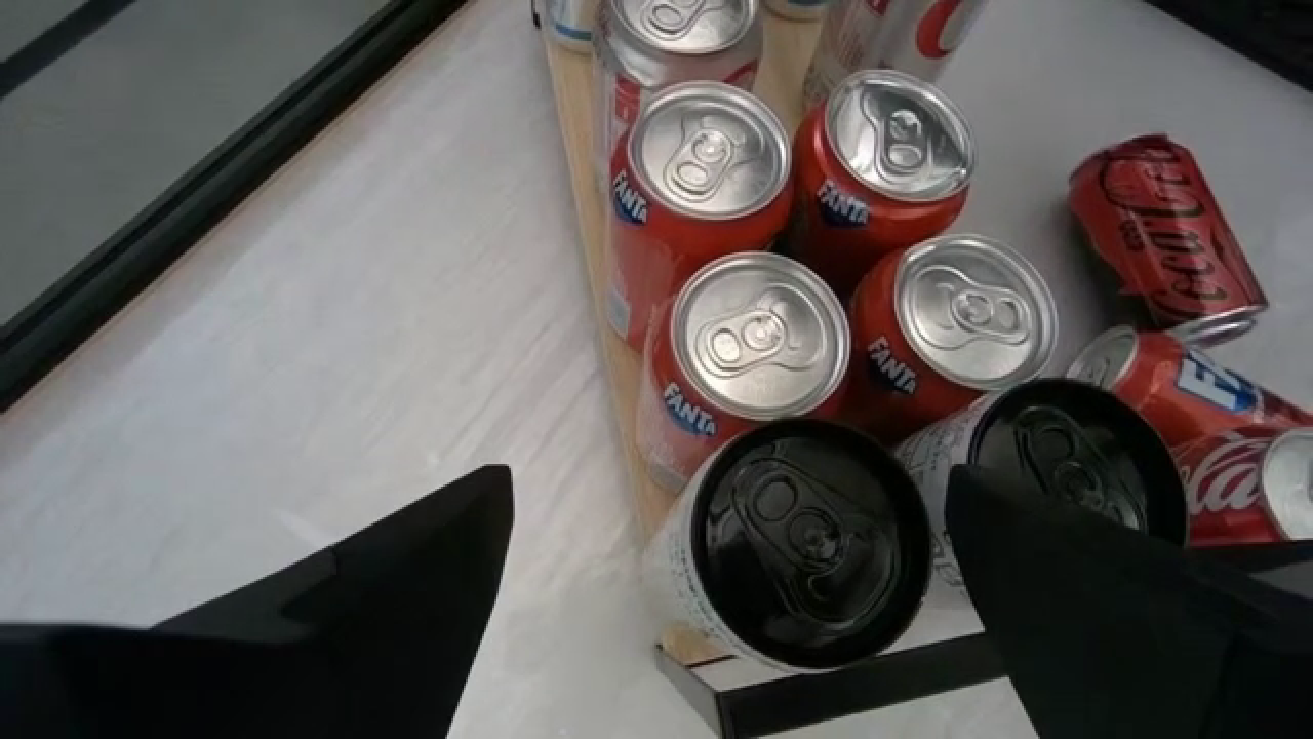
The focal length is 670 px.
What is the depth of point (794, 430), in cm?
15.4
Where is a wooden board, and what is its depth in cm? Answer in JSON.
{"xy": [790, 33], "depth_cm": 39.6}
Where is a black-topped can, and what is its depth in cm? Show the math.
Position in the image: (786, 561)
Edges: (741, 654), (862, 433)
Size in the image = sqrt((862 - 741)**2 + (654 - 433)**2) = 252 px
True size ~ 5.6 cm
Distance from the camera = focal length * true size / size in the image = 670 * 5.6 / 252 = 14.9 cm
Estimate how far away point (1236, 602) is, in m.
0.062
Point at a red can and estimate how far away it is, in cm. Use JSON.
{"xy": [1164, 245], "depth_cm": 35.9}
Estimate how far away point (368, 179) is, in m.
0.384
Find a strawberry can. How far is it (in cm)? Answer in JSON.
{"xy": [745, 358], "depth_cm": 19.4}
